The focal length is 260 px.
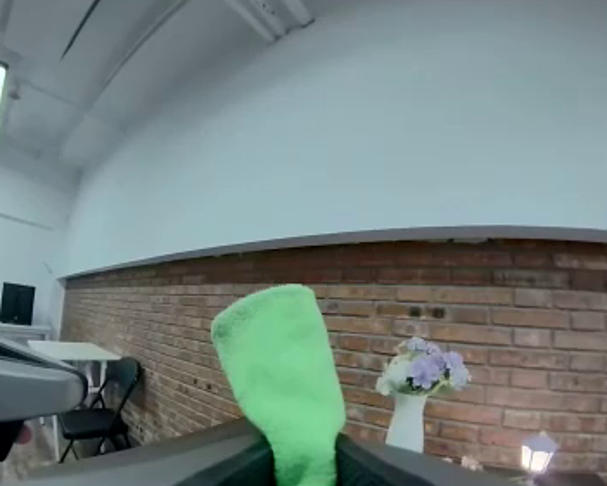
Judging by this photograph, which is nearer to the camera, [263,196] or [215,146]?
[263,196]

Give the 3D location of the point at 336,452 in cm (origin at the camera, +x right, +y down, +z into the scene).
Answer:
(1.2, 7.5, 7.5)

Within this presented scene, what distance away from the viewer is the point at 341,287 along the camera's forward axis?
90.3 centimetres

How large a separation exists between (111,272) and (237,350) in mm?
2603

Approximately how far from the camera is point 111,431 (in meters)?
1.020

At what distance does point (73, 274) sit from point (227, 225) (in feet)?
8.873

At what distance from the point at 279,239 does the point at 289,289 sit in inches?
33.11

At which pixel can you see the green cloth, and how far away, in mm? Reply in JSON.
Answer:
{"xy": [293, 436], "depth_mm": 75}

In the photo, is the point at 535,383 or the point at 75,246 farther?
the point at 75,246

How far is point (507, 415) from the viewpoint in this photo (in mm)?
505

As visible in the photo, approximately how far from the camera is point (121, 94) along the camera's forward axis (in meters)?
2.335

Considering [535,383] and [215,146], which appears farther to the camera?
[215,146]

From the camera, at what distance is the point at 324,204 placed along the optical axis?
0.887 m

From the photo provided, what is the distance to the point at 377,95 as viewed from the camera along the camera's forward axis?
3.071 feet

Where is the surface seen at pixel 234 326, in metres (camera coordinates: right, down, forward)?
(-0.029, 0.034, 0.103)

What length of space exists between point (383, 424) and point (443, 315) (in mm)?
393

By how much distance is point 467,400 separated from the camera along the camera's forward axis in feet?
1.898

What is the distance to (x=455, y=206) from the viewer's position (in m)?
0.669
